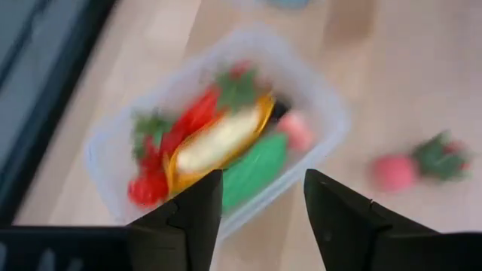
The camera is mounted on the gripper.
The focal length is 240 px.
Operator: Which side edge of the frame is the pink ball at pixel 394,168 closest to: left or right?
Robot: Right
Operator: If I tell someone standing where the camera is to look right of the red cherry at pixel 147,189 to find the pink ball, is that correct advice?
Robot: Yes
